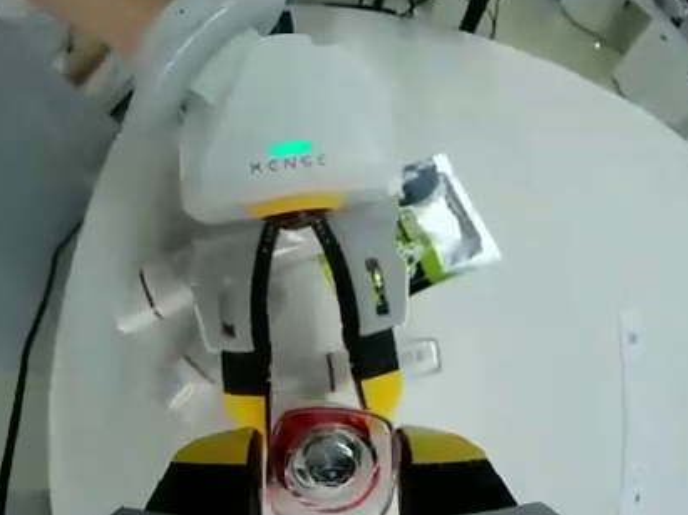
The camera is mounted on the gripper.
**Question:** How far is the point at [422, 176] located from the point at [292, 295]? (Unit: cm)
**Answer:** 17.2 centimetres

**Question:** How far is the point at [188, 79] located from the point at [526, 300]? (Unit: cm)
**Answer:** 32.4 centimetres

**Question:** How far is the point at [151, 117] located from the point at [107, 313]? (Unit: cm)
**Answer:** 23.4 centimetres

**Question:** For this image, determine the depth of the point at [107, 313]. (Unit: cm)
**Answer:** 24.7 centimetres

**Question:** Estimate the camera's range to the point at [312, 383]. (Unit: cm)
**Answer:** 23.1 centimetres

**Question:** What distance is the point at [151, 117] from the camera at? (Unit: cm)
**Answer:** 8.4 centimetres

